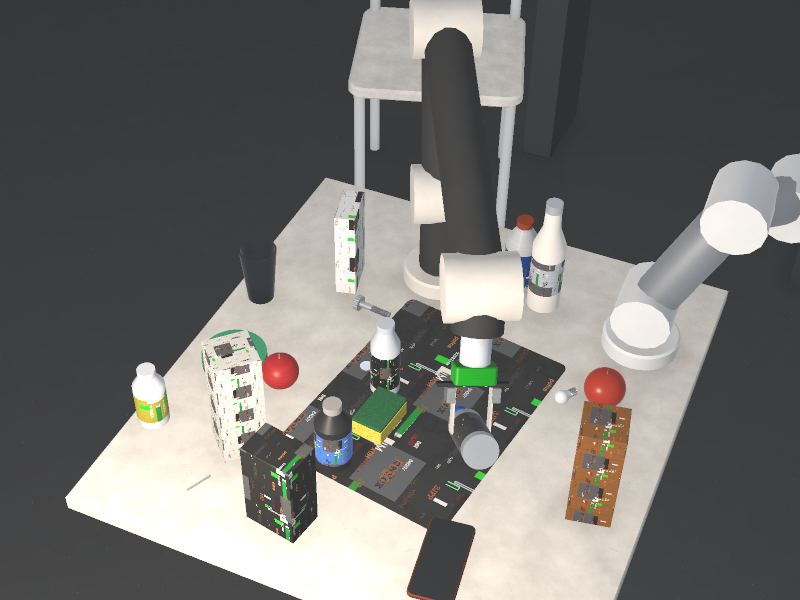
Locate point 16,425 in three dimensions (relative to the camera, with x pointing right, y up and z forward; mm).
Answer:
(-883, -289, 2875)

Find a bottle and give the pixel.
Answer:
[547, 261]

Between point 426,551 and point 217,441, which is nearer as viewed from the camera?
point 426,551

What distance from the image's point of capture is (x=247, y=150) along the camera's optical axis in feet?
12.106

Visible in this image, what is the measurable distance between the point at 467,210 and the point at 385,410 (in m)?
0.372

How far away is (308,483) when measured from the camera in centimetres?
185.2

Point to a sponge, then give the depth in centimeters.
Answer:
[379,415], 204.0 centimeters

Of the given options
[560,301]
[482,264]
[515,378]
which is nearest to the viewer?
[482,264]

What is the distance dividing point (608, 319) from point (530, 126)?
1513 millimetres

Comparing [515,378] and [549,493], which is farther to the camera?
[515,378]

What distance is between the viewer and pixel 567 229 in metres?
3.440

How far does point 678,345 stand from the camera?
218.1cm

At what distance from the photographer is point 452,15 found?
2.056 metres

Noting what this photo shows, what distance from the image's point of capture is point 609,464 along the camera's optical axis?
6.002ft

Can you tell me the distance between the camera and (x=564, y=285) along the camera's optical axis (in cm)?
234.0

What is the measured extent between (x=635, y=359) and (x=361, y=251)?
1.769ft

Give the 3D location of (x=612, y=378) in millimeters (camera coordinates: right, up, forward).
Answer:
(353, -130, 2073)

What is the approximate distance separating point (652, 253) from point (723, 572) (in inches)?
40.64

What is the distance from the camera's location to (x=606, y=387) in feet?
6.777
